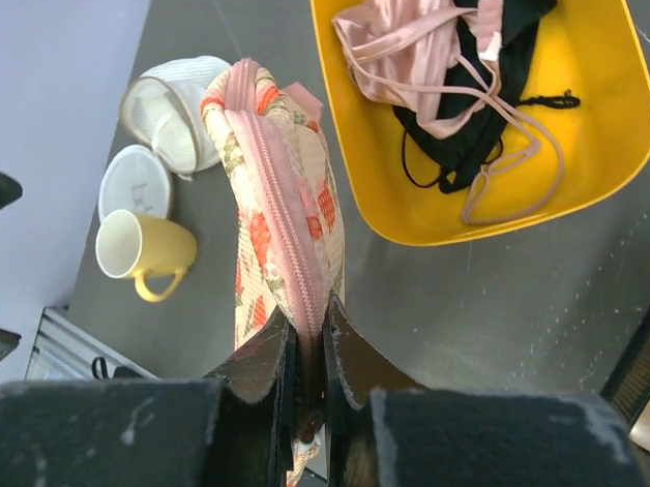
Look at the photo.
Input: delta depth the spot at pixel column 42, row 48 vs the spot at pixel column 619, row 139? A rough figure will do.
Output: about 27 cm
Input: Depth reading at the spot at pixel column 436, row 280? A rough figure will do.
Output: about 41 cm
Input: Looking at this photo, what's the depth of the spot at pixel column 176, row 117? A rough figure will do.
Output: about 55 cm
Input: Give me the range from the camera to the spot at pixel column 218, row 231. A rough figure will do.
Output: about 54 cm
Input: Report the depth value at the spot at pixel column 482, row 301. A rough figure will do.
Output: about 39 cm
